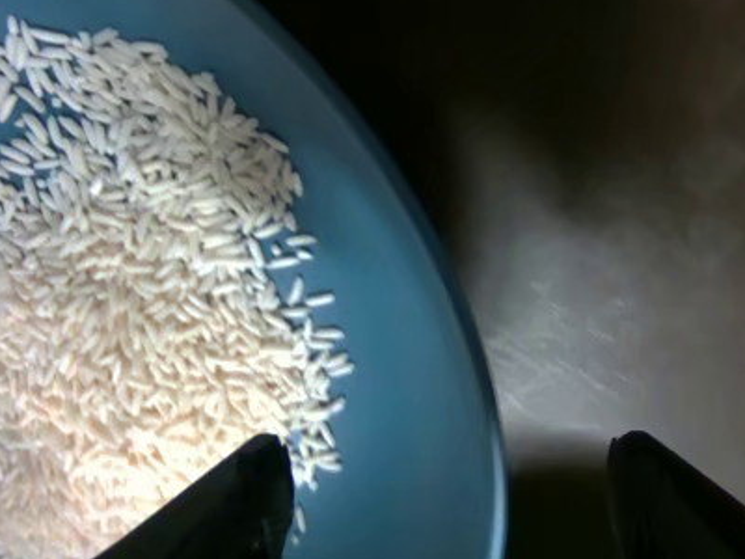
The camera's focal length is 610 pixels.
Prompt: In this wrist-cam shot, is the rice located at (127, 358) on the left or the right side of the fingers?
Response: left

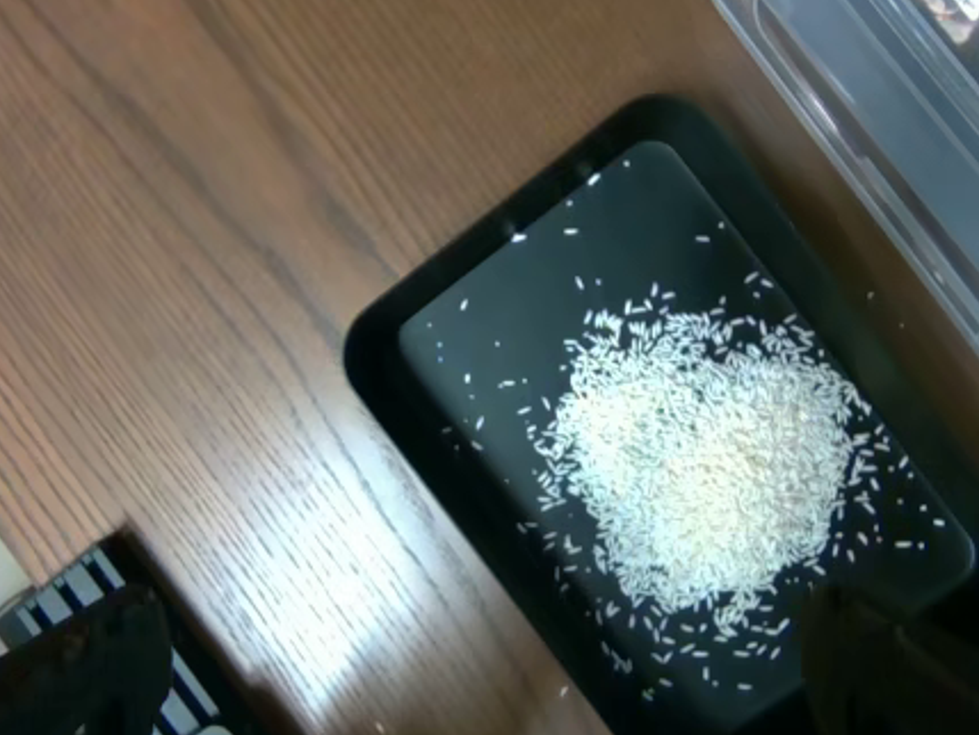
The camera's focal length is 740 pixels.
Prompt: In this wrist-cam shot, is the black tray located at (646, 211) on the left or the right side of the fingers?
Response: right

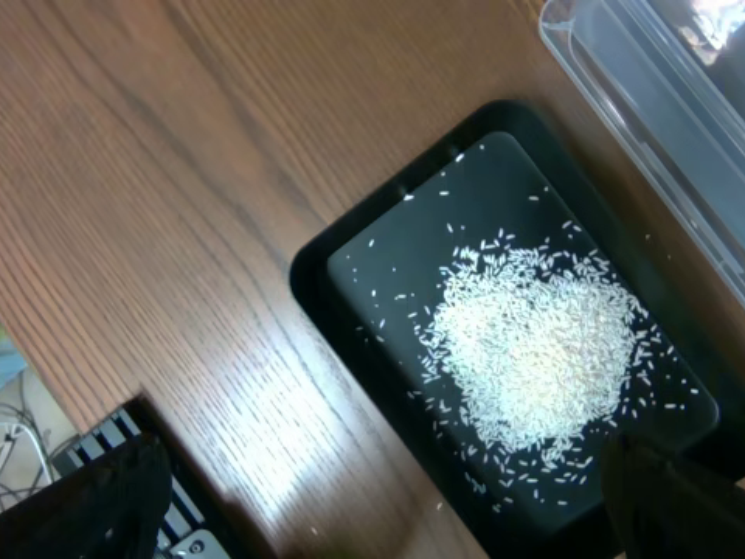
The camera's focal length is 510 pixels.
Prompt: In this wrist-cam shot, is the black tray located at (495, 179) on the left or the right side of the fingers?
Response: right

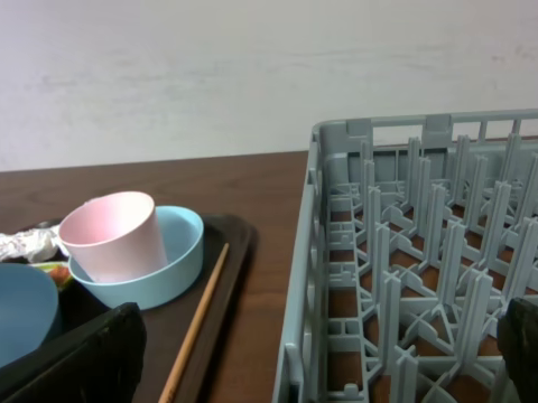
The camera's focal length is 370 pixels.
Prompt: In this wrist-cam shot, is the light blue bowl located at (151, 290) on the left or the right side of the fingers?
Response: left

